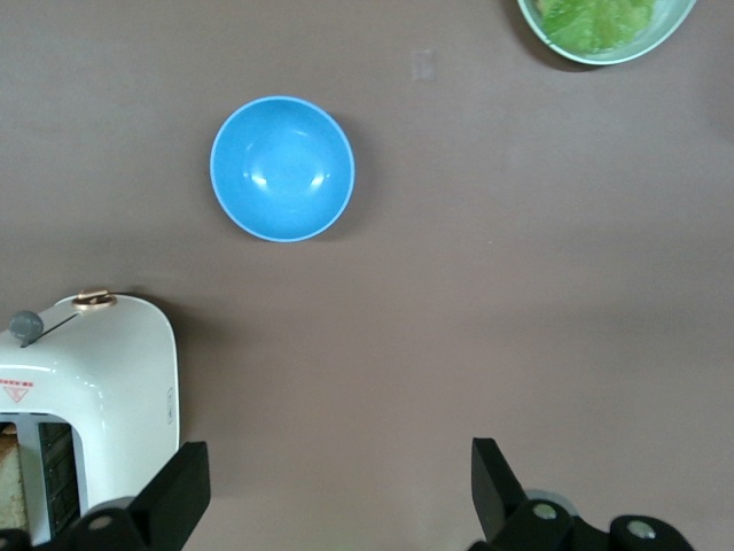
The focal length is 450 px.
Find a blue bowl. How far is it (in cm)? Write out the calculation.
Pixel: (281, 167)
Edges: (282, 96), (282, 241)
Apparent size = 241 - 96 = 145 px
True size ~ 13.7 cm
Depth = focal length * true size / apparent size = 450 * 13.7 / 145 = 42.5 cm
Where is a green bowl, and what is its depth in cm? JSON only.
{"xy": [654, 37], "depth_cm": 44.5}
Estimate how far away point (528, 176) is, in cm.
49.2
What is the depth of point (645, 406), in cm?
57.9
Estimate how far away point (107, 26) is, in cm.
42.6
